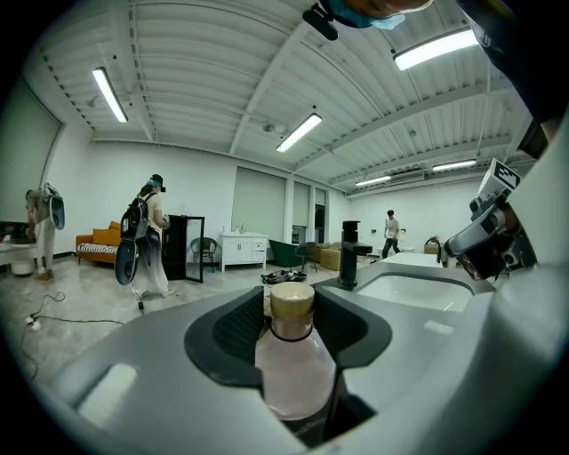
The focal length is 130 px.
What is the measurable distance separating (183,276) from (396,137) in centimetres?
465.0

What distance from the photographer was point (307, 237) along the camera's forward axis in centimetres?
438.0

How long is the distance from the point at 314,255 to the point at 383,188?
11.031 feet

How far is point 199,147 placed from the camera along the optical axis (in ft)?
7.894

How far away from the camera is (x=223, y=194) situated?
9.575ft

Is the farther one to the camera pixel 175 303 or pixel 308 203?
pixel 308 203

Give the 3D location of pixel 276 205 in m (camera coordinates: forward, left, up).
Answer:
(3.753, 0.284, 0.576)

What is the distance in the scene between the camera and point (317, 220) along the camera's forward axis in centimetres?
460.9

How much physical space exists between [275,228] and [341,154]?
2.619m

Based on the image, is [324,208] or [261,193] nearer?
[261,193]

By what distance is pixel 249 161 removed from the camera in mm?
3277

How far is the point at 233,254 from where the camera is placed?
2545mm

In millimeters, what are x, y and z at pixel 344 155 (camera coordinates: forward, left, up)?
(2952, -1449, 1767)

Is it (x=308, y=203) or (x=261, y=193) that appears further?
(x=308, y=203)

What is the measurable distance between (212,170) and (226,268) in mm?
2266

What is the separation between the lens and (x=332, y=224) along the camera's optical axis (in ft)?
15.184

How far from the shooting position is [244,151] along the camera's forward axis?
2955 millimetres

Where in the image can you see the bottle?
[292,364]
